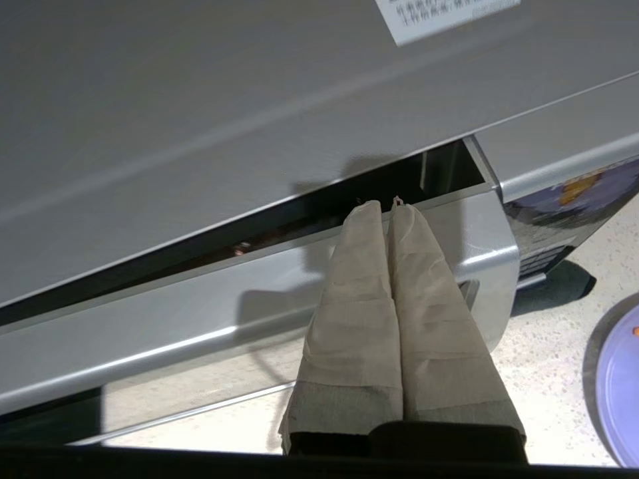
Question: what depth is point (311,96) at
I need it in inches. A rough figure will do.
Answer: 7 in

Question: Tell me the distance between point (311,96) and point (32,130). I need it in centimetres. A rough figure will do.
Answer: 14 cm

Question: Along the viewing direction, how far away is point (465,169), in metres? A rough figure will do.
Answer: 0.16 m

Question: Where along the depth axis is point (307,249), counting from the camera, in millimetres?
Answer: 156 mm

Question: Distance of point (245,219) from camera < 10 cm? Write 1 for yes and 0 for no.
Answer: 0

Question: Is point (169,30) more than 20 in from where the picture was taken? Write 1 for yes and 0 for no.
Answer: 0

